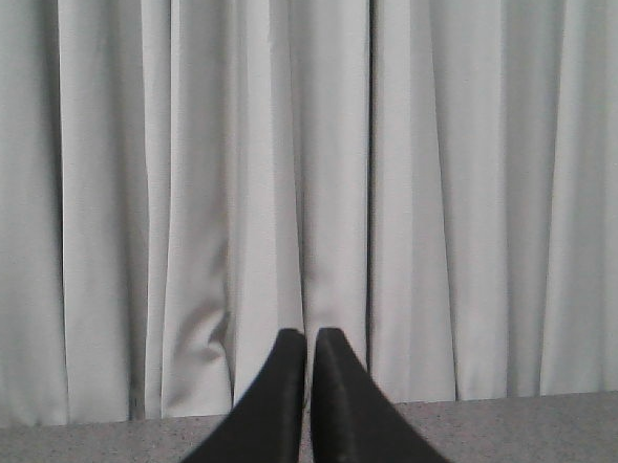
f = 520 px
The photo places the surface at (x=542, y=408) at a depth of 0.69 m.
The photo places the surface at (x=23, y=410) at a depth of 0.66 m.
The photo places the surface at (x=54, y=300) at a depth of 0.63 m.
